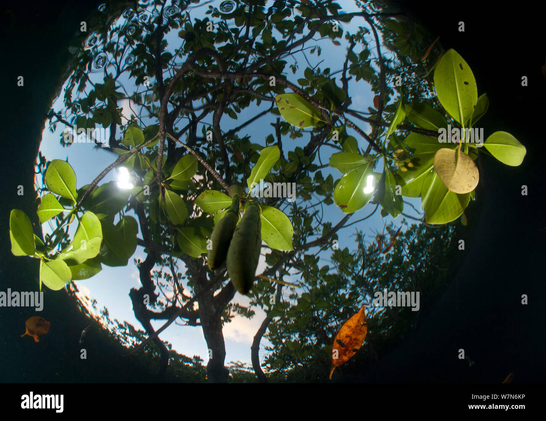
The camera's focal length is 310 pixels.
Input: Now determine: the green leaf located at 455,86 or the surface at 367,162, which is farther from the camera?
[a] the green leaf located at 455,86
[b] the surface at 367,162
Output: b
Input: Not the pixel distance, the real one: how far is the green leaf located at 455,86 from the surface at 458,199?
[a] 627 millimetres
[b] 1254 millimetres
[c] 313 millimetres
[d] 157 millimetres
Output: d
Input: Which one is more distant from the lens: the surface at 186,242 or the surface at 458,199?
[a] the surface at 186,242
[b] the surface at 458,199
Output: a
